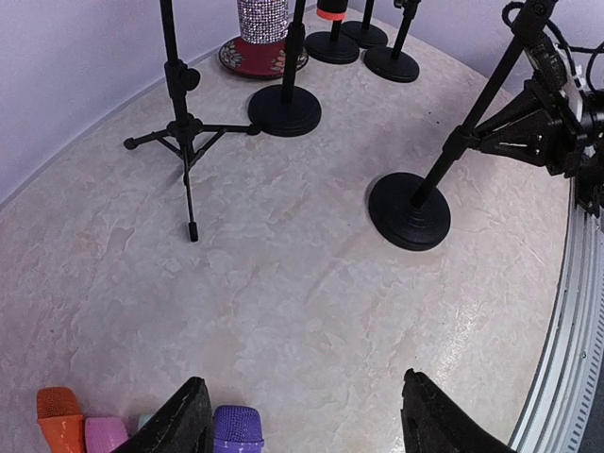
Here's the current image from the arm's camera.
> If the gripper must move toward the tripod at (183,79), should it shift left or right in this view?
left
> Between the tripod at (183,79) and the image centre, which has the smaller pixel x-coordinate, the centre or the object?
the object
